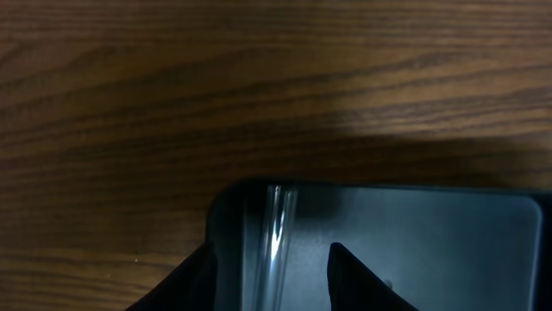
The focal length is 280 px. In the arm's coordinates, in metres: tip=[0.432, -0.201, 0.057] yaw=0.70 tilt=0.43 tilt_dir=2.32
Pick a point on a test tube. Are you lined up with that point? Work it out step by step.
Test tube: at (276, 215)
Spot straight below the gripper: (275, 215)
Offset right in the image ~ 0.001 m
Offset up in the image ~ -0.001 m
Image right, in the arm's axes = (cos(yaw), sin(yaw)) = (cos(0.70), sin(0.70)) = (0.765, 0.644)
Image up, in the arm's axes = (-sin(yaw), cos(yaw)) = (-0.644, 0.765)
Move = offset right * image right + offset up * image up = 0.001 * (0.765, 0.644) + (-0.001) * (-0.644, 0.765) = (0.001, 0.000) m
Target = tip + move = (0.432, -0.201) + (0.001, 0.000) = (0.433, -0.201) m
Length of the move = sqrt(0.001**2 + 0.000**2) = 0.001 m
Lined up (within 0.02 m)? 0.001 < 0.02, so yes
